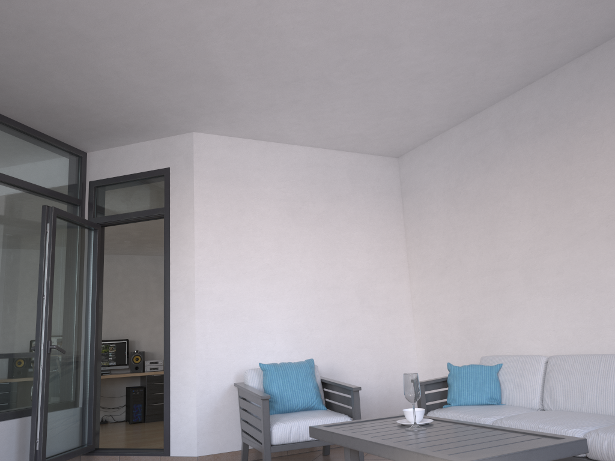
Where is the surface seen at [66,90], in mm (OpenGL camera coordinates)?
(-1807, 1054, -4002)

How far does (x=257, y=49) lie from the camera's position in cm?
360

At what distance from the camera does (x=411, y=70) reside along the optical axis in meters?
3.99

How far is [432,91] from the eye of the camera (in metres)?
4.35

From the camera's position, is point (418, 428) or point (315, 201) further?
point (315, 201)

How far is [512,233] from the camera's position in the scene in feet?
14.5

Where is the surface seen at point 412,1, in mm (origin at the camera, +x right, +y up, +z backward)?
(629, 1368, -3180)

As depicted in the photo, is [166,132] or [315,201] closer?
[166,132]

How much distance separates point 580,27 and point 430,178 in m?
2.10

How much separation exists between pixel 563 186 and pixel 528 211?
36cm

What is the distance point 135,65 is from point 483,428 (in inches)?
125

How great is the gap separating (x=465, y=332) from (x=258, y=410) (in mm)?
2076

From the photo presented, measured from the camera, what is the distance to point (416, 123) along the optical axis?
498cm

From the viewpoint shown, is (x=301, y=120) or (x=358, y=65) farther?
(x=301, y=120)

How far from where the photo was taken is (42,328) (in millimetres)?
4118

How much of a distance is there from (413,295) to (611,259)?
2.20 m

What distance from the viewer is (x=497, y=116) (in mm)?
4627

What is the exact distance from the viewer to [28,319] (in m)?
4.37

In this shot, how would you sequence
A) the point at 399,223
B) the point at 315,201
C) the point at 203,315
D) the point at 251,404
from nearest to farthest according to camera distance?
1. the point at 251,404
2. the point at 203,315
3. the point at 315,201
4. the point at 399,223

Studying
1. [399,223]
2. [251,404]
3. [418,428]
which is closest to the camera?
[418,428]

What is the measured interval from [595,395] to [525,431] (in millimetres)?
1171

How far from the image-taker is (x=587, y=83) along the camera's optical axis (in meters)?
3.87

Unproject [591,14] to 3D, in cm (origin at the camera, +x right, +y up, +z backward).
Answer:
(182, 138, -341)
